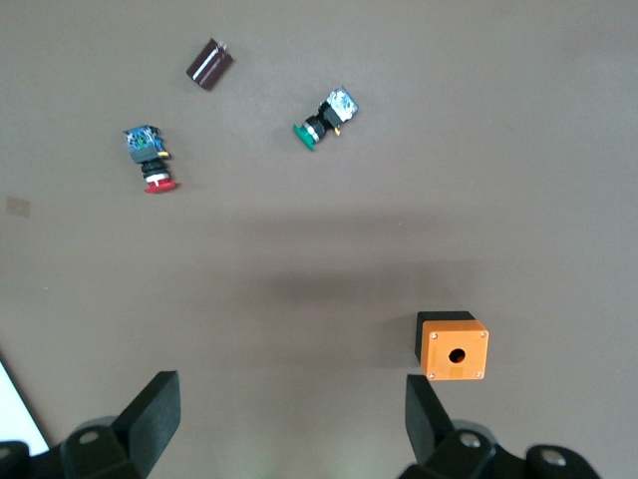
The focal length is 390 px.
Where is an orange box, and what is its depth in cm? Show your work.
Location: (453, 344)
Endpoints: (451, 311), (451, 379)
Size in the image = 379 - 311 = 68 px
Real size ~ 9.1 cm
Depth = focal length * real size / size in the image = 390 * 9.1 / 68 = 52.2 cm
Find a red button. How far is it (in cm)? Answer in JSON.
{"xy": [152, 159], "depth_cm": 47.0}
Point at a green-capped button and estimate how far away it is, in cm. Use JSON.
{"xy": [324, 119], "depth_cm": 46.8}
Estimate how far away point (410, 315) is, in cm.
55.4
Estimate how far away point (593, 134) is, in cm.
49.8
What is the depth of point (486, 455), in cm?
9.9
